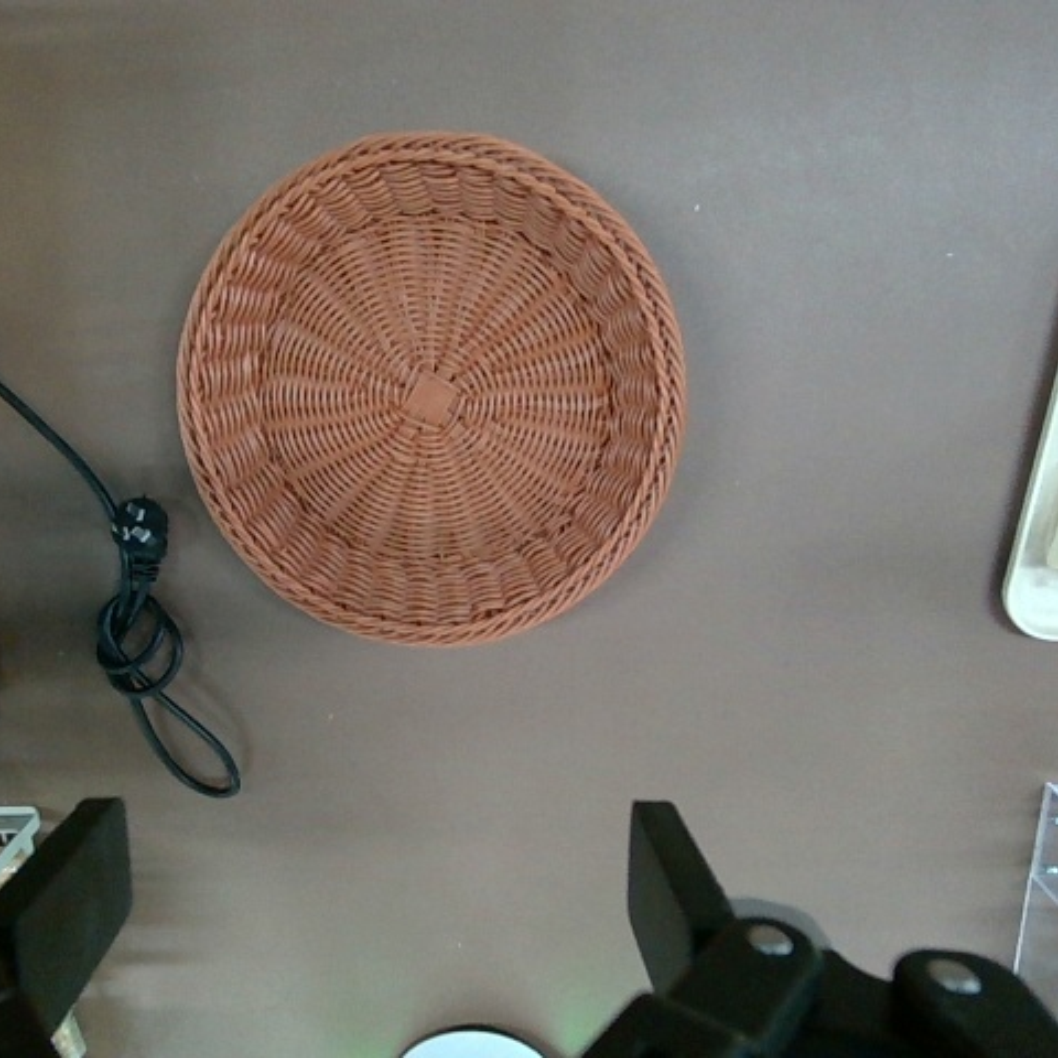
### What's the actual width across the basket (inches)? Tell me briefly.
Around 11.4 inches, I'd say.

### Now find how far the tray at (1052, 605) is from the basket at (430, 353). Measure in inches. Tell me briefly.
Somewhere around 16.8 inches.

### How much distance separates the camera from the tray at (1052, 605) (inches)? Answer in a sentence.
That's 21.4 inches.

